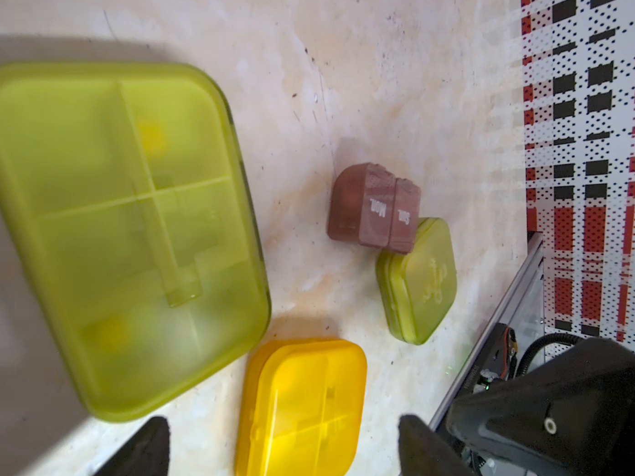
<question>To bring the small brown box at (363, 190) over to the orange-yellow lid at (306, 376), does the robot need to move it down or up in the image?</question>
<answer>down</answer>
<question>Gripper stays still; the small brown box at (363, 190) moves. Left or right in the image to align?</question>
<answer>left</answer>
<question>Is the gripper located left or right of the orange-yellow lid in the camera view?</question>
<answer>left</answer>
